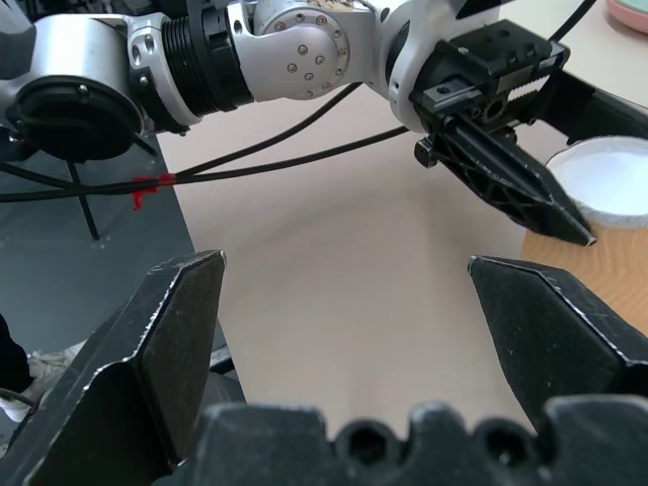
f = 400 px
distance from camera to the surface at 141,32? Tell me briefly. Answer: From the lens, the surface at 141,32 is about 214 millimeters away.
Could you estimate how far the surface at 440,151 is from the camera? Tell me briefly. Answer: The surface at 440,151 is at a depth of 190 millimeters.
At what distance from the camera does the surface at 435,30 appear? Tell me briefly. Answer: Looking through the camera, the surface at 435,30 is about 177 millimeters away.
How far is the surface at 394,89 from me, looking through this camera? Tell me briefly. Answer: Along the camera's viewing axis, the surface at 394,89 is 203 millimeters out.
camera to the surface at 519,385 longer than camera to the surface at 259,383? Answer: No.
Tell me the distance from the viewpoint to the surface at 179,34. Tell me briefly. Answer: The surface at 179,34 appears at a camera distance of 215 millimeters.
